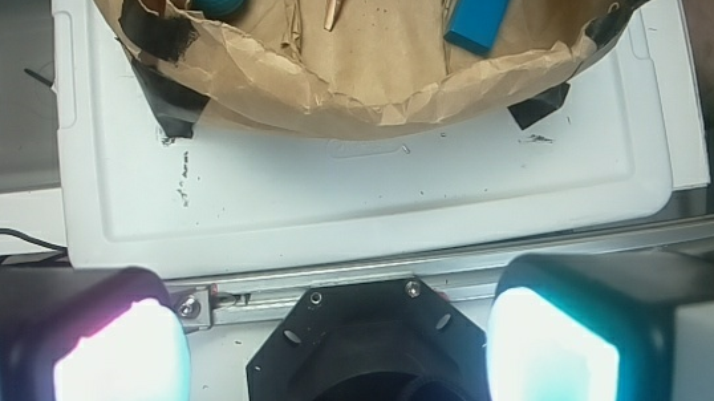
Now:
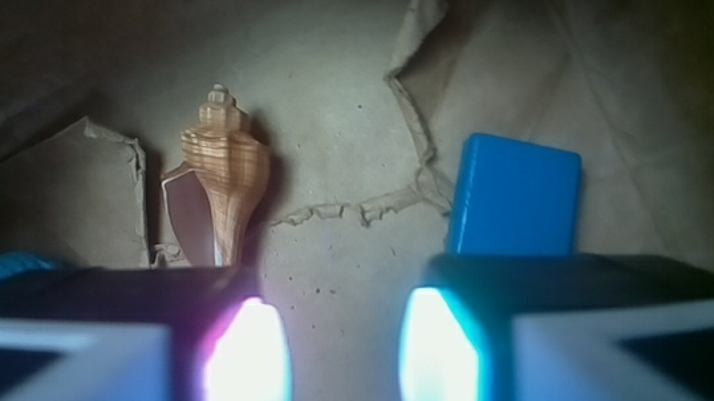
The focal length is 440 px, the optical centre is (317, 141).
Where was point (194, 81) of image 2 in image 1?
out of view
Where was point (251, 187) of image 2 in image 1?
out of view
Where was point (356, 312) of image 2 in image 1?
[395, 19]
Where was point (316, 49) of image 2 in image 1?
out of view
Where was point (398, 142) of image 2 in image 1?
out of view
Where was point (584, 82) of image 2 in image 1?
out of view
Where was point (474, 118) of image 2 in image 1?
out of view
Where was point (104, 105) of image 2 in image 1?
out of view
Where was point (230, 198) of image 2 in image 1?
out of view
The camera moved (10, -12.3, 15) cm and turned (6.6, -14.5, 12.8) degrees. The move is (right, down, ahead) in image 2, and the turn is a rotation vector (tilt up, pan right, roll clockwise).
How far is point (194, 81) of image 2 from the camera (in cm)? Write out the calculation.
Match in image 1: out of view, so can't triangulate
Depth ≈ 17.0 cm
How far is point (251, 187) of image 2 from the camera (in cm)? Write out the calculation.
Match in image 1: out of view, so can't triangulate
Depth ≈ 14.0 cm
